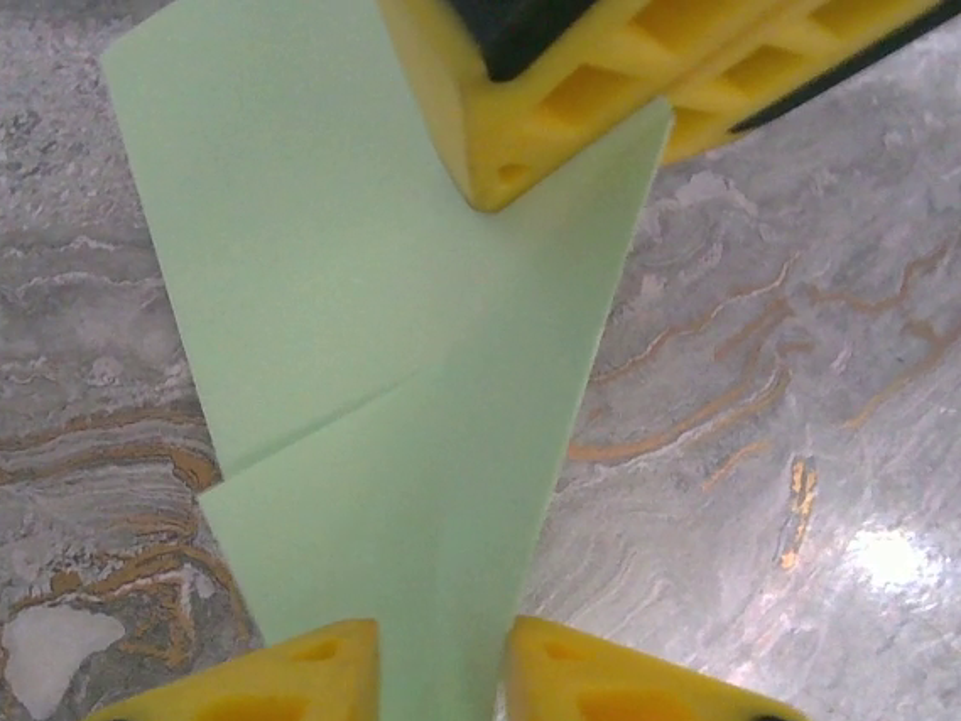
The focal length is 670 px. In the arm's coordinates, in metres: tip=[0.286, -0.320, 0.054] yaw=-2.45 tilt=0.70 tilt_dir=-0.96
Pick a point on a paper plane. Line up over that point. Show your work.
Paper plane: at (387, 372)
Spot straight below the gripper: (428, 637)
Error right in the image ≈ -0.008 m
Error up in the image ≈ 0.050 m
Image right, in the arm's axes = (cos(yaw), sin(yaw)) = (cos(-2.45), sin(-2.45)) = (-0.770, -0.638)
Image up, in the arm's axes = (-sin(yaw), cos(yaw)) = (0.638, -0.770)
Move = error right · image right + error up · image up = -0.008 · (-0.770, -0.638) + 0.050 · (0.638, -0.770) = (0.038, -0.033) m
Goal = tip + move = (0.286, -0.320) + (0.038, -0.033) = (0.324, -0.353) m
Length of the move = √(0.038² + (-0.033)²) = 0.050 m
Lined up before the move (within 0.02 m)? 0.050 ≥ 0.02, so no
